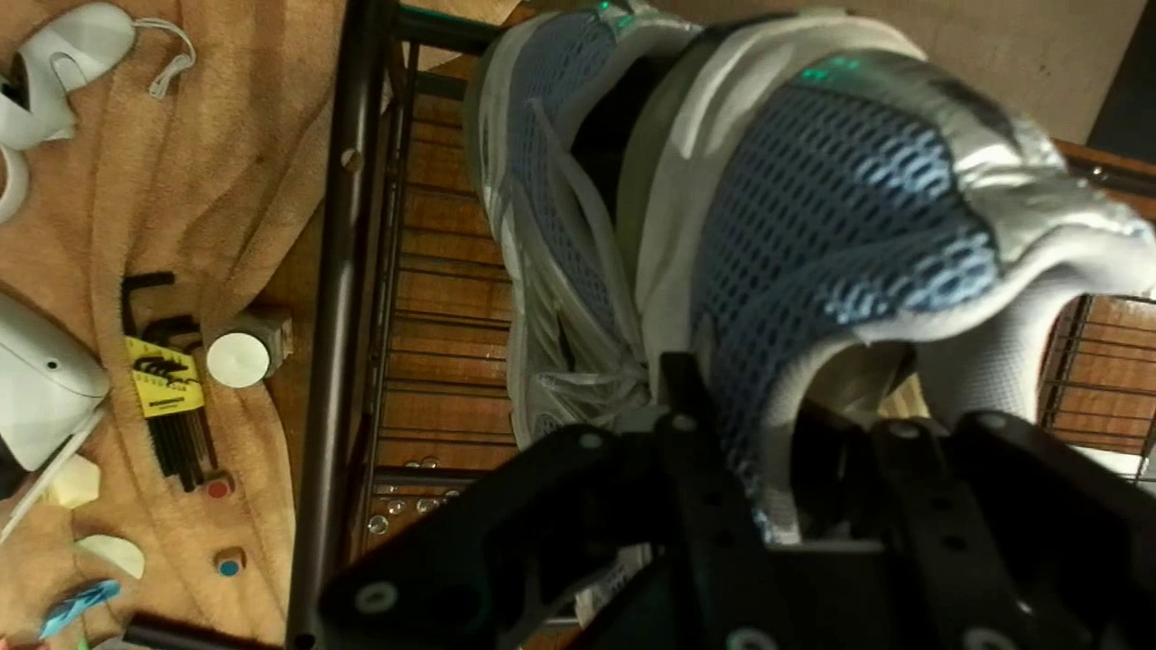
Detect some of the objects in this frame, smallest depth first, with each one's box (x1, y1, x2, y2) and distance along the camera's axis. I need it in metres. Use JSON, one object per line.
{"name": "black rod", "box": [284, 0, 396, 650], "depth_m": 0.199}
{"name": "black wire rack", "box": [285, 0, 1156, 650], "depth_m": 0.200}
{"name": "black rod", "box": [1068, 158, 1156, 198], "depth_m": 0.383}
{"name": "black rod", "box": [415, 72, 467, 101], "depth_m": 0.454}
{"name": "white plastic device", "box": [0, 293, 109, 484], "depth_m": 0.483}
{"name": "white VR controller", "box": [0, 2, 141, 223], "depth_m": 0.485}
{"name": "small bottle with white cap", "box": [206, 308, 292, 388], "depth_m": 0.495}
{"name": "orange towel", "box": [0, 0, 344, 649], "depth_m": 0.542}
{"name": "black rod", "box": [1040, 295, 1092, 432], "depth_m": 0.792}

